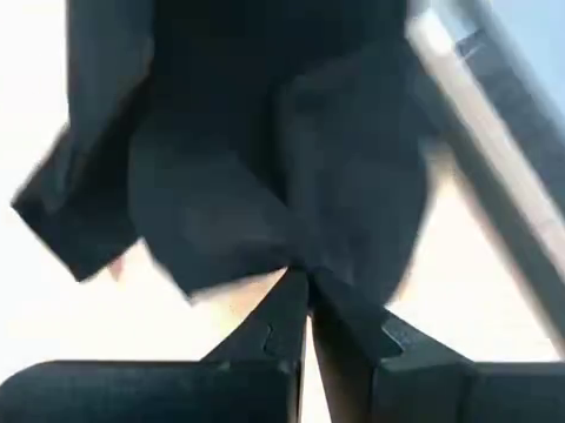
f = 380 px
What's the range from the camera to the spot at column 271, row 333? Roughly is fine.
7 cm, roughly.
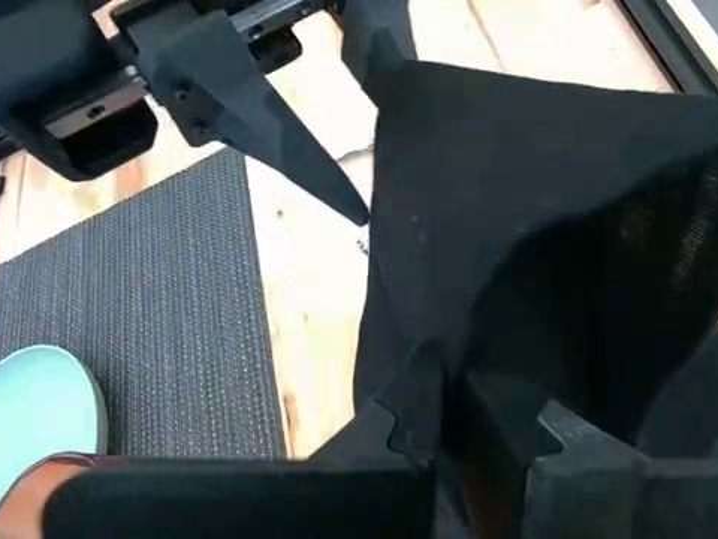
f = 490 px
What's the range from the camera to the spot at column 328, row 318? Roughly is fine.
38 cm, roughly.
